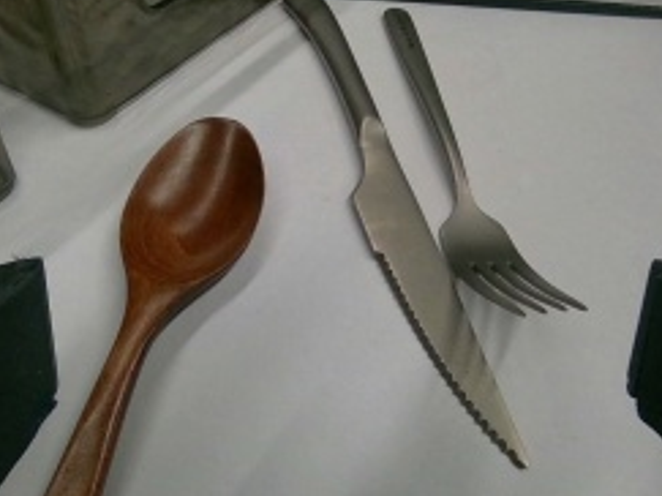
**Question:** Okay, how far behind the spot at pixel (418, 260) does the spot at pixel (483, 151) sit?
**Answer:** 4.1 centimetres

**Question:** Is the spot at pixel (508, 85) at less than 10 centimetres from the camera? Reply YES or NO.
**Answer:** NO

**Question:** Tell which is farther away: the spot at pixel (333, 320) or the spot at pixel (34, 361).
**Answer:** The spot at pixel (333, 320)

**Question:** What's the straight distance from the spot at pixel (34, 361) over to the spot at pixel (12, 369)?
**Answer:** 0.5 centimetres

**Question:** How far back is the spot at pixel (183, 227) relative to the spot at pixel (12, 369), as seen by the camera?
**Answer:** 10.1 centimetres

